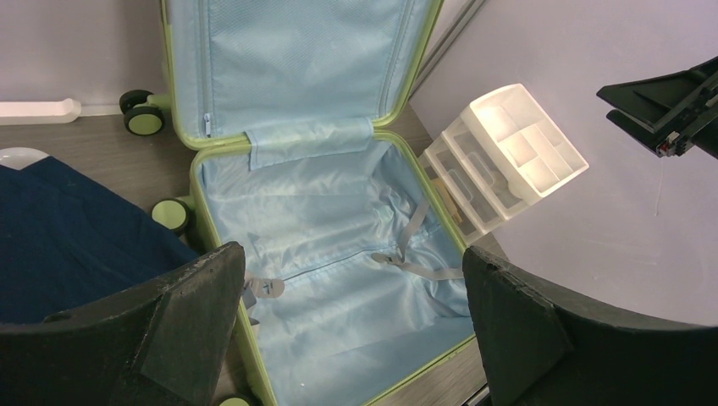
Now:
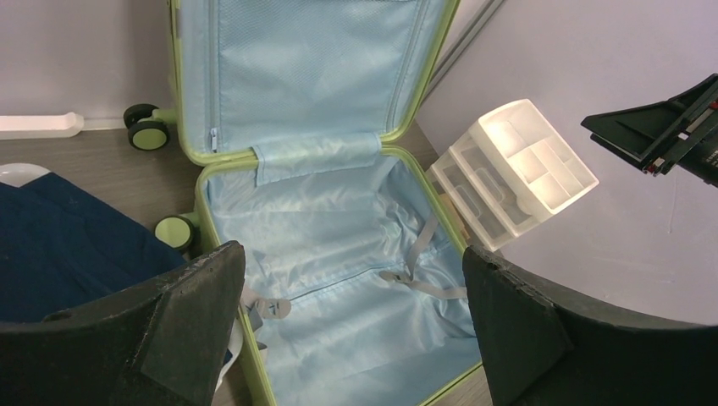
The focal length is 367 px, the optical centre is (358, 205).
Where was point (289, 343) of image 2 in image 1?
[282, 321]
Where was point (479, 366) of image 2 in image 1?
[467, 345]
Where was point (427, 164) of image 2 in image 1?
[420, 149]
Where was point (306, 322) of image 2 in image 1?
[299, 301]
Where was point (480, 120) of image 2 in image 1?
[471, 105]
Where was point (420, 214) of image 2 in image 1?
[412, 198]
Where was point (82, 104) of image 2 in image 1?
[79, 91]
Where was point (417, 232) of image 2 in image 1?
[409, 215]
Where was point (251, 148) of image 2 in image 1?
[244, 133]
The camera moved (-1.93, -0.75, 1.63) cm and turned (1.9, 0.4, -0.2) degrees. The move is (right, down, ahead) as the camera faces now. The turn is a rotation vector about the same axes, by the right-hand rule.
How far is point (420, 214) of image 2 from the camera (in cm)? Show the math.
Match in image 1: (412, 198)
Lens distortion: small
Without the rotation = (412, 198) rotated by (-1.9, -0.4, 0.2) degrees = (409, 210)
Disparity in x = 409 - 420 = -11 px
Pixels from centre = 409 - 358 = 51 px
Depth = (focal length · move right - pixels from centre · move ahead) / disparity = (367 · (-1.93) - 51 · 1.63) / (-11) = (-708.31 - 83.13) / (-11) = -791.44 / (-11) = 71.9 cm
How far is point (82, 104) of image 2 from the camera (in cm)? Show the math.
Match in image 1: (79, 91)
Lens distortion: small
Without the rotation = (79, 91) rotated by (-1.9, -0.4, 0.2) degrees = (78, 103)
Disparity in x = 78 - 82 = -4 px, too small to triangulate
Depth ≈ 57.9 cm
